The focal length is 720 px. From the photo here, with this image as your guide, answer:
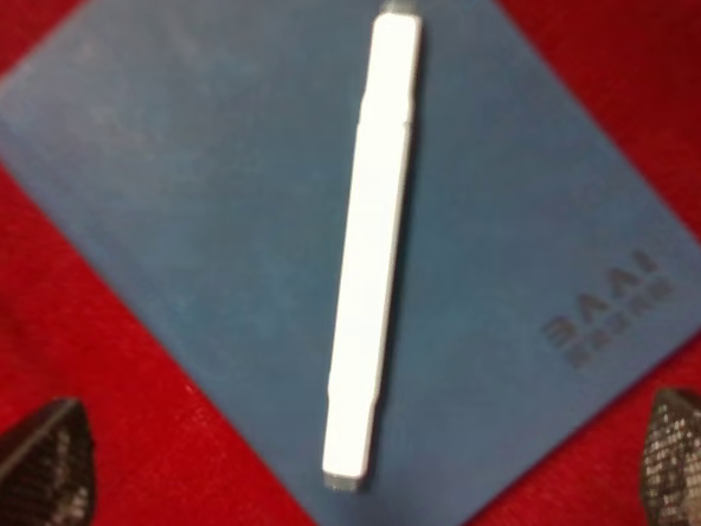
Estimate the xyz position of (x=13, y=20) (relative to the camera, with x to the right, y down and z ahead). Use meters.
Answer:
(-0.117, -0.084, 0.251)

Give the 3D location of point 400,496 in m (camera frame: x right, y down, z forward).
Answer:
(0.017, 0.078, 0.241)

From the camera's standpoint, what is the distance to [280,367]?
0.24 meters

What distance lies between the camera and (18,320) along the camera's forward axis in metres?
0.26

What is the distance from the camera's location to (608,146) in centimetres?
23.1

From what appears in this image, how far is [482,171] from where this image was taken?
23.3 cm

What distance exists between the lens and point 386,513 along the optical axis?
0.792ft

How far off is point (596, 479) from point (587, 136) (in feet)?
0.39

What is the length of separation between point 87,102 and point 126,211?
0.122 feet

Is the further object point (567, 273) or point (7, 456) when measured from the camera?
point (567, 273)

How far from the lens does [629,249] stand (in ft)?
0.77

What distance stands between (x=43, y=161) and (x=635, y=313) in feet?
0.65

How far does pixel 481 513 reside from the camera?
0.26 m

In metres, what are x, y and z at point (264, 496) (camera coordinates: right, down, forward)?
(-0.030, 0.083, 0.258)

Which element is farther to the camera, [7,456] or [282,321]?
[282,321]

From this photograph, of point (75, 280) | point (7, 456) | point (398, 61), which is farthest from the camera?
point (75, 280)

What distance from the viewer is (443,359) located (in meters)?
0.24

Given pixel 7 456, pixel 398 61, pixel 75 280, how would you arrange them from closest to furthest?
pixel 7 456 < pixel 398 61 < pixel 75 280

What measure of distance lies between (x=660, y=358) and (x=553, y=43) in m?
0.11

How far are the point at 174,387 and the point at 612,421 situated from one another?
0.509ft

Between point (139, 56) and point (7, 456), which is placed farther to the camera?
point (139, 56)

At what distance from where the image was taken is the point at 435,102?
9.14 inches

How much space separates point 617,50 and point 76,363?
21.7 cm
